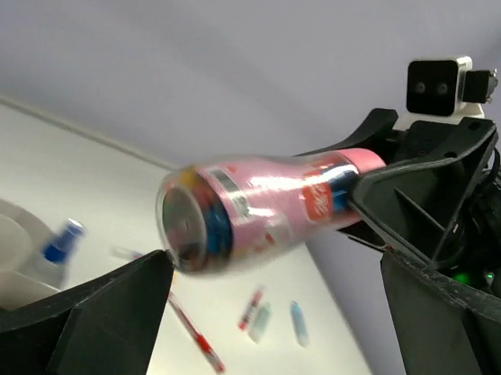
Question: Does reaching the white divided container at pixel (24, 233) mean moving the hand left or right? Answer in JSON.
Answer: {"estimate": "left"}

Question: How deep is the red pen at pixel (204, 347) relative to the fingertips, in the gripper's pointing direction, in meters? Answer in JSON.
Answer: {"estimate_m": 0.098}

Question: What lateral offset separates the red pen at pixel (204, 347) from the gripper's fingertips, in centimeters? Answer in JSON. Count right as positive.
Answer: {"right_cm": -12.2}

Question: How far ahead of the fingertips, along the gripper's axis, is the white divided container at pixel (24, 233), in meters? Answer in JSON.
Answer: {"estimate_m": 0.105}

